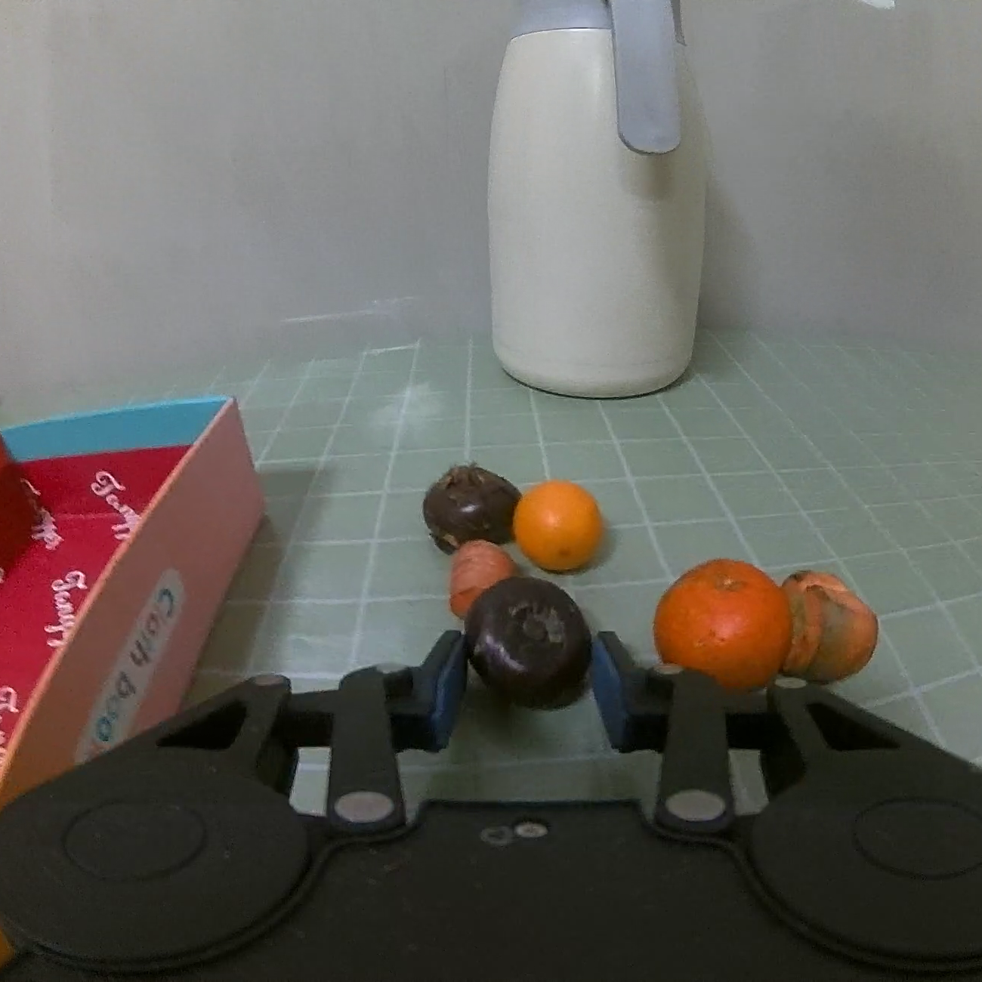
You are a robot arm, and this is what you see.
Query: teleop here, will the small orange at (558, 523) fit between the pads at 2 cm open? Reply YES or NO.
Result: NO
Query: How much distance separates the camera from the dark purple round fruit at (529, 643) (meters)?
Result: 0.130
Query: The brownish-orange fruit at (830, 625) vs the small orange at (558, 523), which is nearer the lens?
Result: brownish-orange fruit
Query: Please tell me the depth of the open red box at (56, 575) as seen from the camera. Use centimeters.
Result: 18.6
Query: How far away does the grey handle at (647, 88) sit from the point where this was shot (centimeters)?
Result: 17.9
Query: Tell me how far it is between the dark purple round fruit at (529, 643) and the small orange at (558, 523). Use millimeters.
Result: 63
